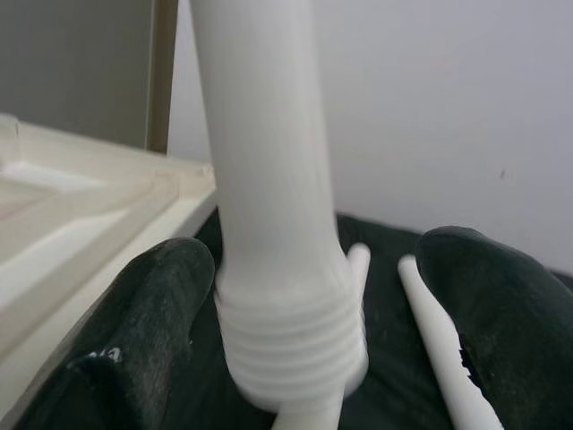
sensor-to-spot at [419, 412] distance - 22.8 cm
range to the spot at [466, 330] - 7.8 cm
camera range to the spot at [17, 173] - 42.5 cm
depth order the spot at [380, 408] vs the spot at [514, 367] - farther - The spot at [380, 408]
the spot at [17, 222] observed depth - 31.7 cm
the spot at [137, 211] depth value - 40.8 cm
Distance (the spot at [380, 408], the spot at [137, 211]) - 31.6 cm
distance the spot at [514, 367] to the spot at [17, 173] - 51.2 cm
